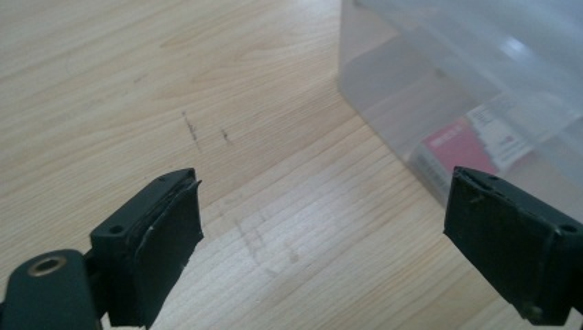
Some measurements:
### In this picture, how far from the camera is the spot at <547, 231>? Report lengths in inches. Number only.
2.5

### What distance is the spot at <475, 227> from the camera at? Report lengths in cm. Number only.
8.3

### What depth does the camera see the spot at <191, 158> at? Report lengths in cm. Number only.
21.7

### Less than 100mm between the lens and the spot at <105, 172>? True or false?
false

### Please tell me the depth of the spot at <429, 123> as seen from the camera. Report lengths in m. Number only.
0.163

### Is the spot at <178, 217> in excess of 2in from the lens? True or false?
true

